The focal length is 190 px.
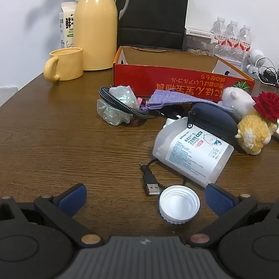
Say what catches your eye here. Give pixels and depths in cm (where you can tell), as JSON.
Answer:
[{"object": "yellow thermos", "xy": [96, 23], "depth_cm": 43.7}, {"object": "black paper bag", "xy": [152, 13], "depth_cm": 53.3}, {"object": "yellow plush toy", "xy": [255, 132], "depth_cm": 22.9}, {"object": "braided cable", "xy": [120, 105]}, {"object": "clear plastic container", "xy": [192, 152]}, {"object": "dark zip pouch", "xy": [214, 122], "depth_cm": 21.8}]

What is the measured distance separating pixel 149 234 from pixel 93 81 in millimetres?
399

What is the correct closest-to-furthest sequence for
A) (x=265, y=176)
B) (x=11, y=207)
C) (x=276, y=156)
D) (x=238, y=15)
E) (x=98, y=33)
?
(x=11, y=207) < (x=265, y=176) < (x=276, y=156) < (x=98, y=33) < (x=238, y=15)

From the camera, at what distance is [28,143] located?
250 mm

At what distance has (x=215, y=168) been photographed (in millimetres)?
178

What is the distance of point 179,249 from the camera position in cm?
5.3

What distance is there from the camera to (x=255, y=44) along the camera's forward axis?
644 millimetres

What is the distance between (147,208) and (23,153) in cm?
18.9

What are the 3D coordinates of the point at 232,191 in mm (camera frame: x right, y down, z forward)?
(113, 64, 200)

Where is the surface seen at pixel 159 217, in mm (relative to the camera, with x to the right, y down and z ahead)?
(19, 78, 173)

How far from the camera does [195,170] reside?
19.1 centimetres

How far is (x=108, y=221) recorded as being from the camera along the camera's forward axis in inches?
6.54

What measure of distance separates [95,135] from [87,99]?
0.132 meters

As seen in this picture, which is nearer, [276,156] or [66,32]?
[276,156]

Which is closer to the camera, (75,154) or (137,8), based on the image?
(75,154)

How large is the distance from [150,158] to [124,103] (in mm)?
88

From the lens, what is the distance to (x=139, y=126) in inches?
11.68

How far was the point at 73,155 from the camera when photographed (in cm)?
23.6
